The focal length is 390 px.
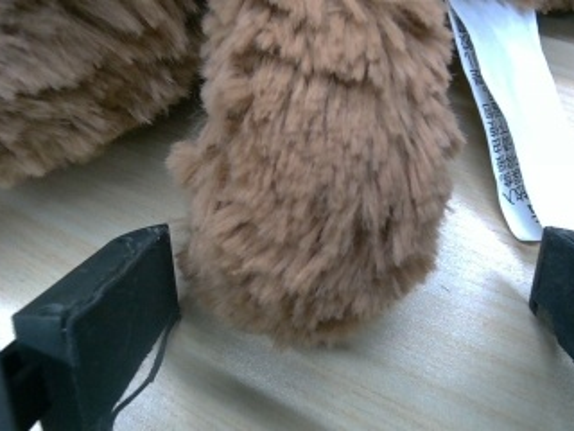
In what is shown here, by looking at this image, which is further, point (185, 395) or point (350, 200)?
point (185, 395)

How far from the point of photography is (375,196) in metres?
0.07

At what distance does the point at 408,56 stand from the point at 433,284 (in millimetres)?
67

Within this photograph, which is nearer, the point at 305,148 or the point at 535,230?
the point at 305,148

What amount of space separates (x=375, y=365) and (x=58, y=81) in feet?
0.34

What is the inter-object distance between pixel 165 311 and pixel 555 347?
0.339 feet

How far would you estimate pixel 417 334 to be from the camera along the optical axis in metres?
0.11

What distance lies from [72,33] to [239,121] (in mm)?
41

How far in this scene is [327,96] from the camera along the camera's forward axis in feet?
0.24

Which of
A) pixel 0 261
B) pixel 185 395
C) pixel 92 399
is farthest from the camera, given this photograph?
pixel 0 261

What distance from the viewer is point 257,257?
0.08m

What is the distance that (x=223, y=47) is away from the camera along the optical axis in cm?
8.0

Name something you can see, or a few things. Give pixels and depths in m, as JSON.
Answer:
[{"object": "white printed label", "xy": [513, 117], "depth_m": 0.114}, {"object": "bear", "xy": [323, 171], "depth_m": 0.072}]

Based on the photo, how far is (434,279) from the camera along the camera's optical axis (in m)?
0.11

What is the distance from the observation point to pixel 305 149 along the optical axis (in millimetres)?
73

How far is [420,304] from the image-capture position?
0.11 m

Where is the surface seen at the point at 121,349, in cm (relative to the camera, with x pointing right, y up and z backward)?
(-2.9, -2.4, -7.2)

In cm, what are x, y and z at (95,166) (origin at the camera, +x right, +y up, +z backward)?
(-6.6, 1.7, -14.0)
